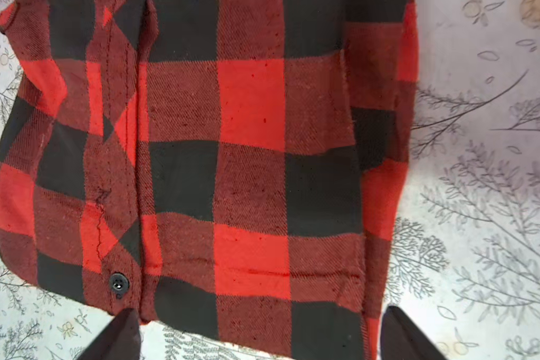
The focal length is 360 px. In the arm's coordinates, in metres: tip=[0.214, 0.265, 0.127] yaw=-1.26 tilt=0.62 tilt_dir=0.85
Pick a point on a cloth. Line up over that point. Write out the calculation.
Cloth: pixel (201, 158)
Where the gripper would land: (314, 248)
Gap right in the picture ≈ -0.057 m
Gap up in the picture ≈ 0.040 m
Picture right, in the arm's axes = (cos(yaw), sin(yaw)) = (cos(-1.26), sin(-1.26)) = (0.306, -0.952)
Picture up, in the arm's axes = (-sin(yaw), cos(yaw)) = (0.952, 0.306)
Move = gap right * picture right + gap up * picture up = -0.057 * (0.306, -0.952) + 0.040 * (0.952, 0.306) = (0.021, 0.067) m
New position = tip + move = (0.214, 0.265) + (0.021, 0.067) = (0.235, 0.332) m
Distance to move = sqrt(0.021^2 + 0.067^2) = 0.070 m
Lined up already (within 0.02 m)? 0.070 >= 0.02, so no
